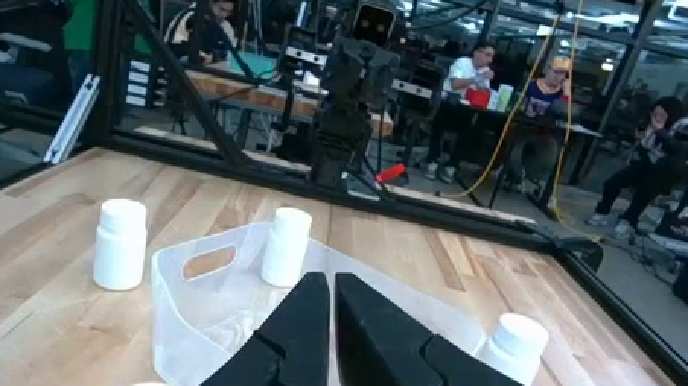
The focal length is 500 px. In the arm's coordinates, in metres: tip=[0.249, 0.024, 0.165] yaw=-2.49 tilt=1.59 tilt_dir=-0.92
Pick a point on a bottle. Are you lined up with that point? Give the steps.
Bottle: at (122, 231)
Going straight down, the gripper lands: below the image
Error right in the image: about -0.130 m
Error up in the image: about 0.283 m
Image right, in the arm's axes = (cos(yaw), sin(yaw)) = (cos(-2.49), sin(-2.49)) = (-0.795, -0.606)
Image up, in the arm's axes = (-sin(yaw), cos(yaw)) = (0.606, -0.795)
Move = error right * image right + error up * image up = -0.130 * (-0.795, -0.606) + 0.283 * (0.606, -0.795) = (0.275, -0.146) m
New position = tip + move = (0.249, 0.024) + (0.275, -0.146) = (0.524, -0.122) m
Length of the move = sqrt(0.275^2 + (-0.146)^2) = 0.311 m
Lined up (within 0.02 m)? 0.311 >= 0.02, so no
